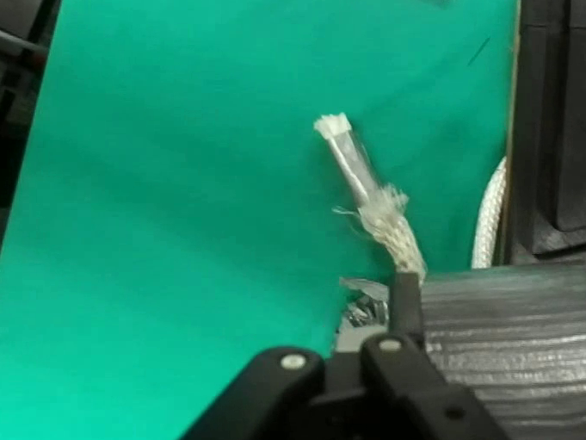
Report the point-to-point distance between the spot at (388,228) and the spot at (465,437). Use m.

0.306

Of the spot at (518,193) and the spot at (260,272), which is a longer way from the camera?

spot at (260,272)

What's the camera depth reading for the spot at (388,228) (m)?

0.390

